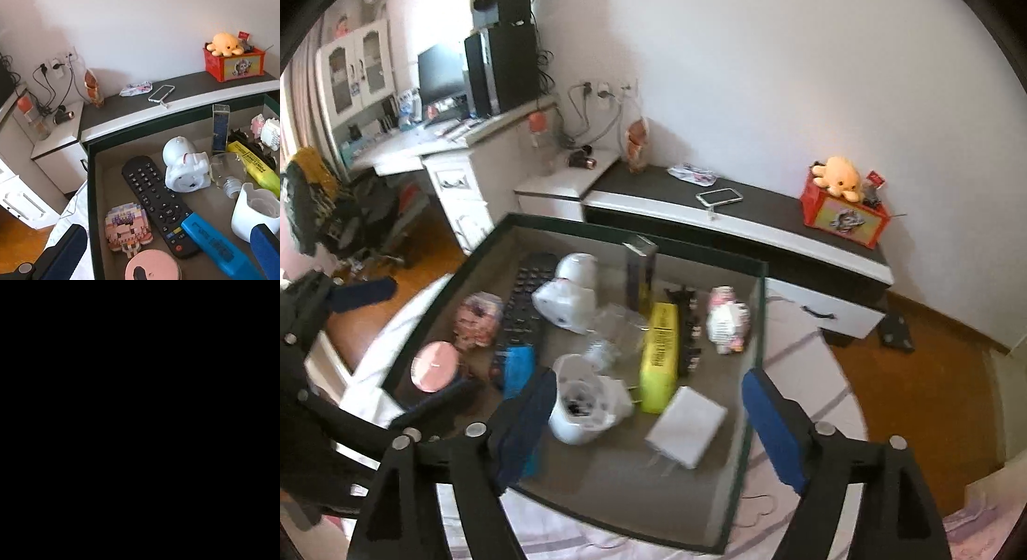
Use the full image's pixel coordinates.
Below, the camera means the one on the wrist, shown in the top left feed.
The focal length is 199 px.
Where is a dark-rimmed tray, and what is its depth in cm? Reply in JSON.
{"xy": [97, 214], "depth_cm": 20.4}
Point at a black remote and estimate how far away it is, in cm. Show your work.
Pixel: (159, 205)
Edge pixels: (148, 216), (180, 195)
Apparent span = √((180 − 148)² + (216 − 195)²) = 38 px
Real span ≈ 4.3 cm
Depth = focal length × real span ÷ apparent span = 199 × 4.3 ÷ 38 = 22.5 cm
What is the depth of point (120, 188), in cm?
25.4
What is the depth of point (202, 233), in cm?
18.3
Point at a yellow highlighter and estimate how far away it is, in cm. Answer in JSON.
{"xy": [255, 166], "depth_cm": 23.3}
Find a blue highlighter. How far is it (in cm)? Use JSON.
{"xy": [219, 246], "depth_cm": 17.3}
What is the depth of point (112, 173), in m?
0.27
